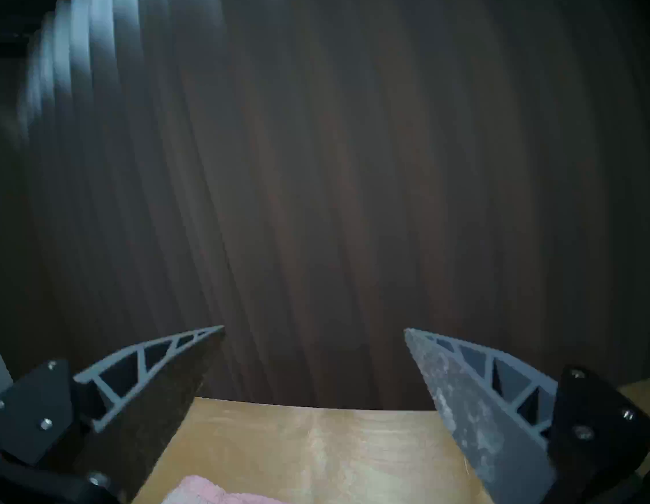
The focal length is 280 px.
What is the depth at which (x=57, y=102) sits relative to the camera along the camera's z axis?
21.90 inches

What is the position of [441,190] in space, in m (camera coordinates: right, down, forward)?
(0.186, -0.098, 0.440)

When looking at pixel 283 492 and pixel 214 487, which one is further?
pixel 283 492

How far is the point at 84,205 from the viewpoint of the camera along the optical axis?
1.983 ft

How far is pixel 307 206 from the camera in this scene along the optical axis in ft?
1.605

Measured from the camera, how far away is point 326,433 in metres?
0.344

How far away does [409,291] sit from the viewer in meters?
0.486

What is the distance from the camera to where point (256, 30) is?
17.41 inches

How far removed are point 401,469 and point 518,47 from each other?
603mm

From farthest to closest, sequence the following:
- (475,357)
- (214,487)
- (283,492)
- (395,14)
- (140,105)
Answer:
(140,105) > (395,14) > (283,492) > (214,487) > (475,357)

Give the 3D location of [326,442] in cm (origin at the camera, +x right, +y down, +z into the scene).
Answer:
(0.3, 23.9, 33.0)

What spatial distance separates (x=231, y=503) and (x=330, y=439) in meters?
0.177

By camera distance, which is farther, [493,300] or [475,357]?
[493,300]

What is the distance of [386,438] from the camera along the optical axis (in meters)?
0.315

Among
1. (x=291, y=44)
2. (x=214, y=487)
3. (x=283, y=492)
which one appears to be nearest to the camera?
(x=214, y=487)

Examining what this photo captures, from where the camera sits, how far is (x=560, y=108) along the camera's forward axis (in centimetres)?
37.4

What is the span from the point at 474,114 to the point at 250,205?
0.404 metres

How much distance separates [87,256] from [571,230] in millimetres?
1050

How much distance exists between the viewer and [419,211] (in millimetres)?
453

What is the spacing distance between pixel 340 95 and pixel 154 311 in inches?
24.33

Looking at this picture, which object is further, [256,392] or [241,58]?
[256,392]

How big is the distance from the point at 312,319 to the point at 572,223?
1.577 ft

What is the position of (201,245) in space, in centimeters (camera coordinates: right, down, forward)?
(-25.2, -1.2, 55.5)
